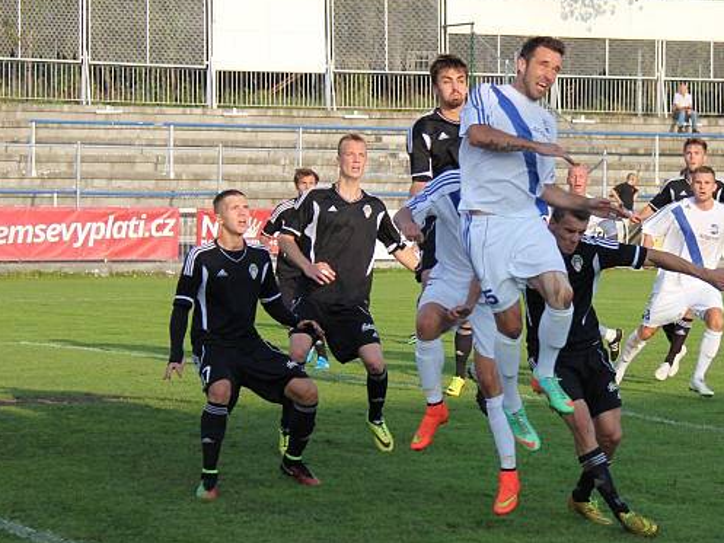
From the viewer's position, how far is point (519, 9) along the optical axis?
44.9 meters

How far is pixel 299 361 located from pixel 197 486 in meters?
2.52

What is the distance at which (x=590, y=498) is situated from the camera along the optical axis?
9.11 m

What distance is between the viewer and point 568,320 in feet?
28.9

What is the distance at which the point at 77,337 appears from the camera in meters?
19.8

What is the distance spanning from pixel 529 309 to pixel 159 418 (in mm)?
4433

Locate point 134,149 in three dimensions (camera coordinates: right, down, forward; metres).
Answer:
(-4.84, -2.61, 36.94)

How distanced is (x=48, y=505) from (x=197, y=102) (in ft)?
105

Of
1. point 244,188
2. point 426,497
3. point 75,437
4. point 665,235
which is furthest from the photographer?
point 244,188

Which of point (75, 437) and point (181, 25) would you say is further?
point (181, 25)

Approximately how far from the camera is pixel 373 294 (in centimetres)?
2834

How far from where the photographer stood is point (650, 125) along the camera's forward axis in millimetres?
43702

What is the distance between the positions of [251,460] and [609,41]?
3571 cm

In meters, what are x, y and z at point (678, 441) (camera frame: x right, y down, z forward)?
(2.16, 1.16, 11.73)

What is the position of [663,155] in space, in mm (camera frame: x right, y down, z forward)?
(7170, -2771, 40755)

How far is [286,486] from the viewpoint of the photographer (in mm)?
9871

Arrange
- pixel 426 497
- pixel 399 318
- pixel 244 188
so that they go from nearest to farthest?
pixel 426 497, pixel 399 318, pixel 244 188

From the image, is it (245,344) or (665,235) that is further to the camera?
(665,235)

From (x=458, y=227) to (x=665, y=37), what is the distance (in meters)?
36.1

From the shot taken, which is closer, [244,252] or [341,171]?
[244,252]

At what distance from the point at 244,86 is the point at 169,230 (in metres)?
9.29

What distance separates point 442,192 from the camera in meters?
10.9

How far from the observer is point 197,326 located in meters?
10.0
